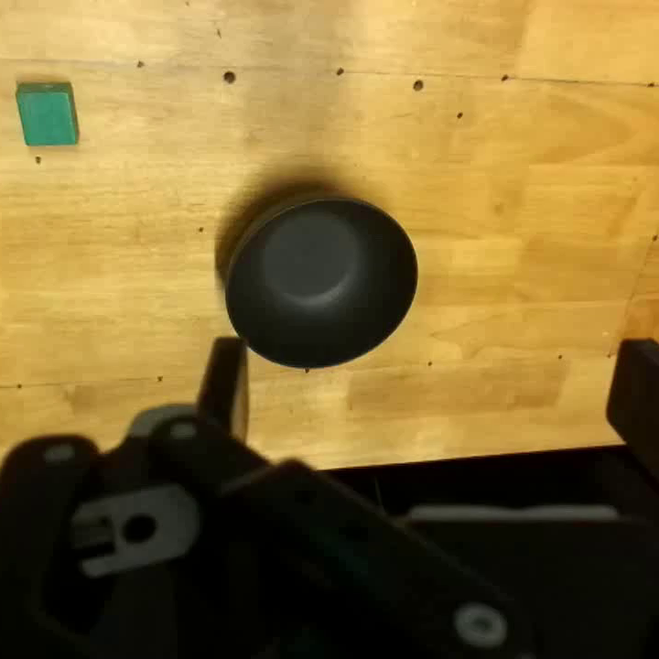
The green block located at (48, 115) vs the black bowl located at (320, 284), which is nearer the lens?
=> green block
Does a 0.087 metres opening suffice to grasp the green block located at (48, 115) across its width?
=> yep
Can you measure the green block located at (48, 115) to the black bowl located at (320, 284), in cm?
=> 22.8
